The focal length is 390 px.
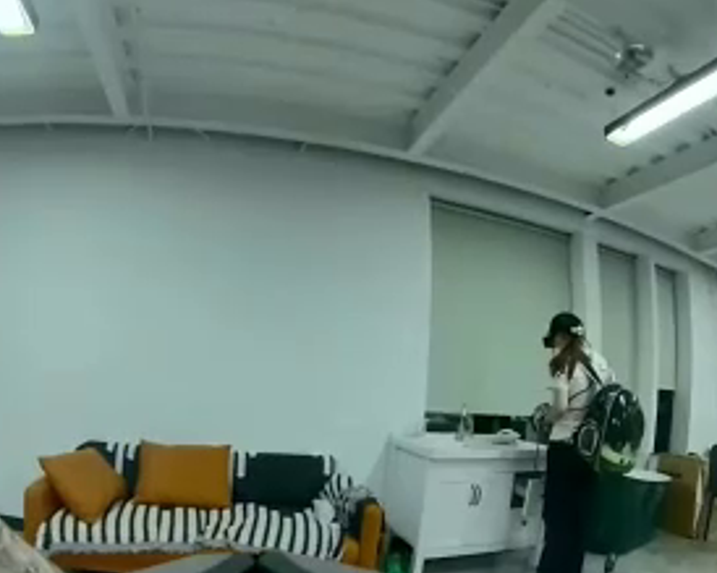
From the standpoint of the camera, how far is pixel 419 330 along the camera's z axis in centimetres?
275.3

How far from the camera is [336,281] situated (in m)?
2.637

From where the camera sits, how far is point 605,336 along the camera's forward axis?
3.614m

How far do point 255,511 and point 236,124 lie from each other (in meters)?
2.327

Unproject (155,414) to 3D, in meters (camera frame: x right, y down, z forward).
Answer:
(-1.189, 0.742, 2.065)

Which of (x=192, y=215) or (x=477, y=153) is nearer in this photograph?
(x=192, y=215)

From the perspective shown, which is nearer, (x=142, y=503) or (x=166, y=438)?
(x=142, y=503)

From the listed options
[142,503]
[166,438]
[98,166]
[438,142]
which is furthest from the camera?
[438,142]

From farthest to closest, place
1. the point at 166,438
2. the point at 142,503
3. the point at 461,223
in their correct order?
the point at 461,223 → the point at 166,438 → the point at 142,503

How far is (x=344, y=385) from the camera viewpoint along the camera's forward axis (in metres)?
2.489

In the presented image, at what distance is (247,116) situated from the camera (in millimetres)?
2473

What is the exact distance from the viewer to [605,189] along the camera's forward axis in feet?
10.968

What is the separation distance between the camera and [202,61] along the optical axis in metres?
2.120

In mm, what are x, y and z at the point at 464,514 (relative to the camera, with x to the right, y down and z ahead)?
(665, 1266, 2091)

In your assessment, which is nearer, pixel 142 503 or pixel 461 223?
pixel 142 503

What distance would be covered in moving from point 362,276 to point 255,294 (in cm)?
72.3

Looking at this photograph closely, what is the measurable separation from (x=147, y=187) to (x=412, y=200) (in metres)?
1.823

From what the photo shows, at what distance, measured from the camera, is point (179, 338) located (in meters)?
2.223

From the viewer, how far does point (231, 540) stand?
57.83 inches

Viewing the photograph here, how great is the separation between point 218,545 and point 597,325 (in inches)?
134.59

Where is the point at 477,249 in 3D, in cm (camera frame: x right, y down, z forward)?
(93.5, -29.7, 324.7)

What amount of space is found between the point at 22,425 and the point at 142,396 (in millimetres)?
822

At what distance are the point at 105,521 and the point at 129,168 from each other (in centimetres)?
218.6
